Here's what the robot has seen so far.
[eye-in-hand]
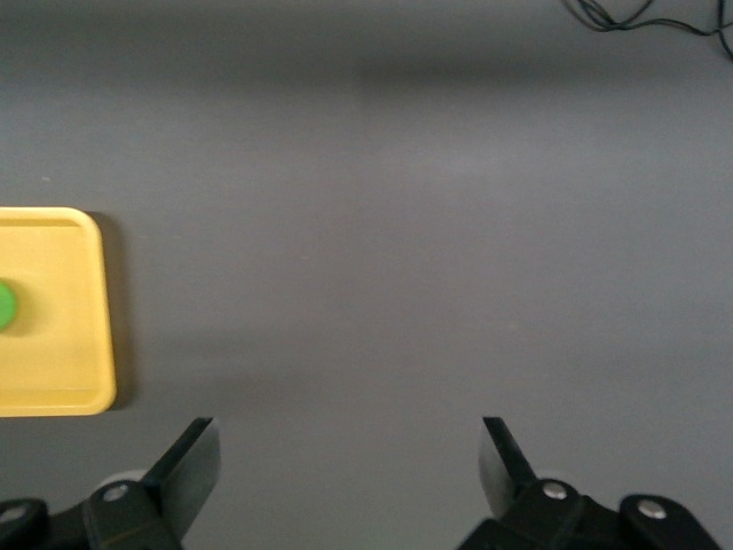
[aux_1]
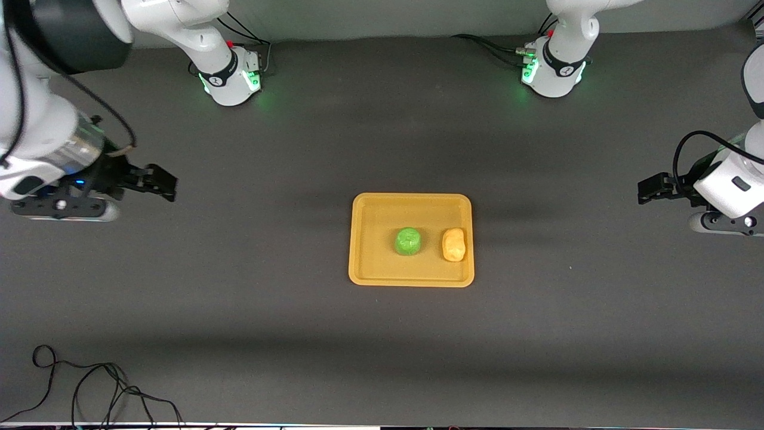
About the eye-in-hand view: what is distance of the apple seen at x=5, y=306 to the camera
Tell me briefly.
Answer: It's roughly 21.6 inches from the lens.
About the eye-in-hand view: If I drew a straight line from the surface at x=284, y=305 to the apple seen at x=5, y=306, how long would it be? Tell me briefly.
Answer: Around 13.6 inches, point to point.
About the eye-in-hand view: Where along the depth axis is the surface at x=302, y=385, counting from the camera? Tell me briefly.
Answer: Close to 23.8 inches.
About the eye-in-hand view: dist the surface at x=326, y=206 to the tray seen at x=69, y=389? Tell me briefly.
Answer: My estimate is 16.6 inches.
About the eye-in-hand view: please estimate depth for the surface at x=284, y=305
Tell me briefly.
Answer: Maybe 23.0 inches.
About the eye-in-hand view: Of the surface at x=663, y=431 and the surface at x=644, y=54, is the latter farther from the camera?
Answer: no
